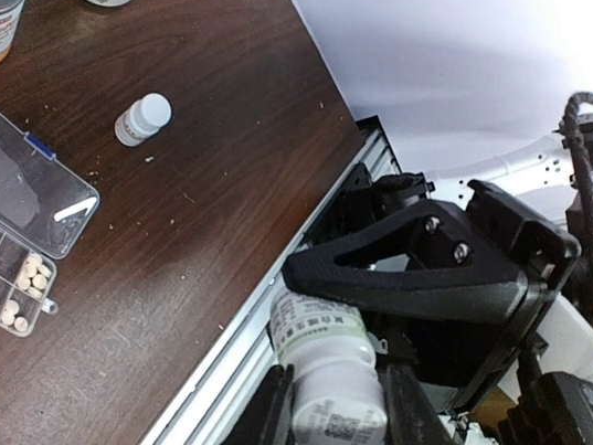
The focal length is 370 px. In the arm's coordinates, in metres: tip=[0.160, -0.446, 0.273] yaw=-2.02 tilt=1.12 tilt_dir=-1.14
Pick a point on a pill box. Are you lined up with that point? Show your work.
Pill box: at (33, 207)
Spot straight below the gripper: (338, 383)
Offset right in the picture ≈ -0.057 m
Offset up in the picture ≈ 0.080 m
Picture right, in the arm's axes = (cos(yaw), sin(yaw)) = (cos(-2.02), sin(-2.02)) = (-0.434, -0.901)
Picture up, in the arm's axes = (-sin(yaw), cos(yaw)) = (0.901, -0.434)
Move = offset right × picture right + offset up × picture up = -0.057 × (-0.434, -0.901) + 0.080 × (0.901, -0.434) = (0.097, 0.017) m
New position = tip + move = (0.160, -0.446) + (0.097, 0.017) = (0.257, -0.429) m
Distance to move = √(0.097² + 0.017²) = 0.098 m
Lined up (within 0.02 m)? 0.098 ≥ 0.02, so no
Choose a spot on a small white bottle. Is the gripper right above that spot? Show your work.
Small white bottle: at (318, 335)
Spot straight below the gripper: (338, 383)
Offset right in the picture ≈ -0.002 m
Offset up in the picture ≈ 0.013 m
Picture right, in the arm's axes = (cos(yaw), sin(yaw)) = (cos(-2.02), sin(-2.02)) = (-0.434, -0.901)
Picture up, in the arm's axes = (-sin(yaw), cos(yaw)) = (0.901, -0.434)
Move = offset right × picture right + offset up × picture up = -0.002 × (-0.434, -0.901) + 0.013 × (0.901, -0.434) = (0.013, -0.004) m
New position = tip + move = (0.160, -0.446) + (0.013, -0.004) = (0.173, -0.450) m
Distance to move = √(0.013² + (-0.004)²) = 0.014 m
Lined up (within 0.02 m)? 0.014 < 0.02, so yes
